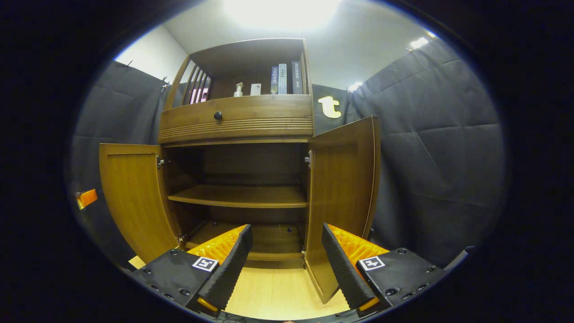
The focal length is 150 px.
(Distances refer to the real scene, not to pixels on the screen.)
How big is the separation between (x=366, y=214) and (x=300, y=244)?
552 mm

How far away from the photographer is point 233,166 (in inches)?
30.46

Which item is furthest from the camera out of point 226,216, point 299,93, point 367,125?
point 226,216

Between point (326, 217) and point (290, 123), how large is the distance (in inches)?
11.85

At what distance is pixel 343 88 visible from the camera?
1.33 meters

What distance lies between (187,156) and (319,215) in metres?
0.66

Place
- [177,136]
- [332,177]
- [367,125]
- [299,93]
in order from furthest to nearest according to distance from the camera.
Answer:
1. [299,93]
2. [177,136]
3. [332,177]
4. [367,125]

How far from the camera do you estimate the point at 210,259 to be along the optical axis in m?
0.06

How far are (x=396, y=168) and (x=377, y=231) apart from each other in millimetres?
529

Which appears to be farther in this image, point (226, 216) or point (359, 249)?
point (226, 216)

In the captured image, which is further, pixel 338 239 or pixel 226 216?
pixel 226 216

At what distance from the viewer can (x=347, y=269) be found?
0.202ft

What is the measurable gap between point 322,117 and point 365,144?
1.17 m

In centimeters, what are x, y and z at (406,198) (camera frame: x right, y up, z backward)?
(75.2, -25.4, -65.5)

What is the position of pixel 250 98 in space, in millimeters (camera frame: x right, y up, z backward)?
(-112, 222, -401)

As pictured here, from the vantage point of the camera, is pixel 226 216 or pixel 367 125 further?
pixel 226 216

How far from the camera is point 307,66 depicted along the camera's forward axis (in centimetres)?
42.8

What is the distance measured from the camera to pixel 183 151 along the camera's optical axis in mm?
553

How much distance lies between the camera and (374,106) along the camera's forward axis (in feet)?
3.21

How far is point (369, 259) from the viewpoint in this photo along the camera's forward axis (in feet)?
0.20

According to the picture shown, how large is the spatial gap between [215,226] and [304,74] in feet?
3.13

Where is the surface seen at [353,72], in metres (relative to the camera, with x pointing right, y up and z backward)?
(0.759, 1.170, -1.232)

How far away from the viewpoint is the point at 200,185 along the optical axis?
2.196 feet
